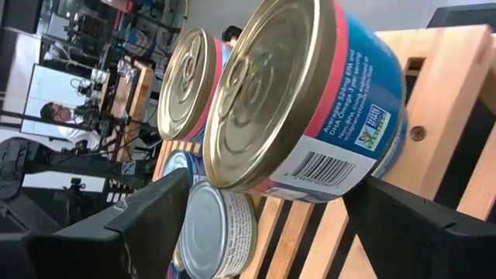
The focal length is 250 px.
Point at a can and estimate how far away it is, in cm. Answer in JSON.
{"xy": [200, 56], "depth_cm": 17.3}
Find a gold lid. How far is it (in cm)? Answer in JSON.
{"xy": [274, 77], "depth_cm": 8.0}
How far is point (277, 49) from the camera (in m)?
0.083
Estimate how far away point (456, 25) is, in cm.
59.1
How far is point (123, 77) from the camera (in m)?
2.008
